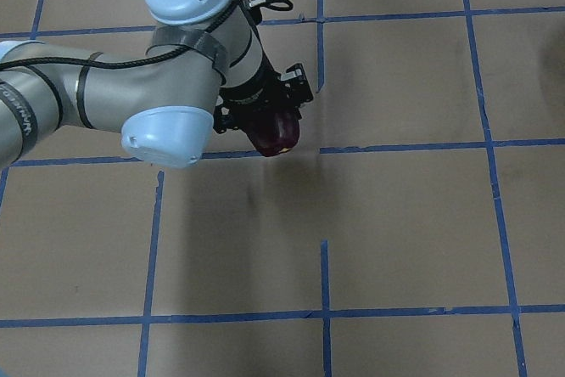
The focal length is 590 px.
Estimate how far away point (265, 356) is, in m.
0.768
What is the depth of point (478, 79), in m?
0.919
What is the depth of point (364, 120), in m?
0.899
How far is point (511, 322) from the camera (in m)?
0.767
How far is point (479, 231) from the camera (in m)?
0.823
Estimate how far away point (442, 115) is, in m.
0.901
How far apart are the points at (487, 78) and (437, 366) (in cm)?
43.8
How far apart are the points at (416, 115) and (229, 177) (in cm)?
29.8
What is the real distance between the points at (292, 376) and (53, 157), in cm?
48.7
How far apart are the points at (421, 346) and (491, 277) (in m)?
0.135
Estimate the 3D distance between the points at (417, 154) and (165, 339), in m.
0.435
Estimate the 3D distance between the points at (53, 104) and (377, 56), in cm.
54.9
